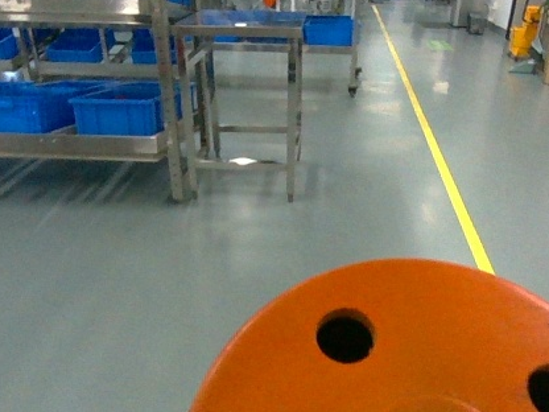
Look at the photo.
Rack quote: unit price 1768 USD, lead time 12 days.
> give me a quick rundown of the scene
It's an indoor work area with a smooth grey floor and a painted line running toward the back. Metal racks and a small metal table stand on the left and centre, with plastic bins on the shelves. A big orange rounded object with dark holes fills the lower right foreground.
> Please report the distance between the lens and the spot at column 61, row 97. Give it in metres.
2.50 m.
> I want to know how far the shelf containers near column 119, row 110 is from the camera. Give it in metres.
2.28 m.
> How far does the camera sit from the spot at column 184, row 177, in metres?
2.65 m.
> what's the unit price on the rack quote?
The quoted unit price is 1768 USD.
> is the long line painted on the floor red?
No, the long floor line is yellow.
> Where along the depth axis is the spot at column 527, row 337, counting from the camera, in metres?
0.08 m.
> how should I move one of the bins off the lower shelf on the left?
Grip it by opposite sides, keep it level, and slide it straight out so it clears the metal shelf posts.
